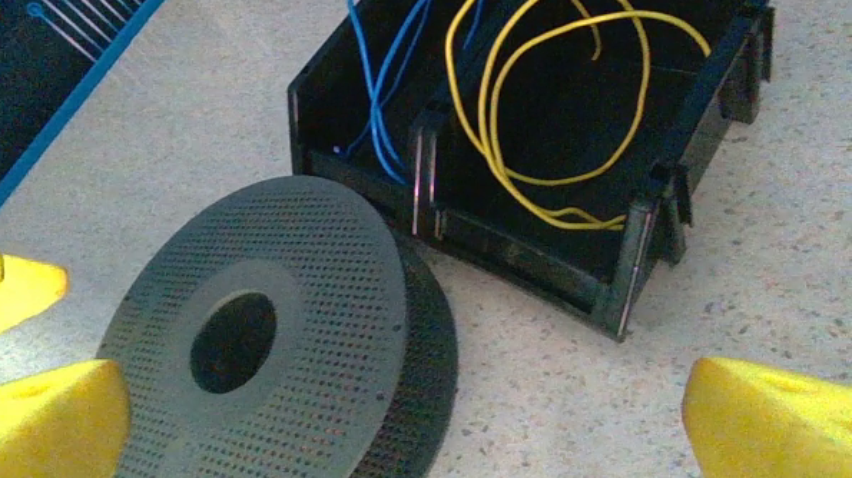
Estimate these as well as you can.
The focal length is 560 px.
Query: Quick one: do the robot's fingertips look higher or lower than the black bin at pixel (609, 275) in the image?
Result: lower
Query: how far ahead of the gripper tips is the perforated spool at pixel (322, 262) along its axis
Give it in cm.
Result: 17
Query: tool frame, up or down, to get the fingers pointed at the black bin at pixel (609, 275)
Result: down
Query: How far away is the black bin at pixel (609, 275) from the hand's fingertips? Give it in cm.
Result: 18
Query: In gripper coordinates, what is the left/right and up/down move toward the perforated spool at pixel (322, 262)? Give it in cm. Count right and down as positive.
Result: [-4, 9]
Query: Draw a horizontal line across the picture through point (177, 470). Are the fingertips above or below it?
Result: above
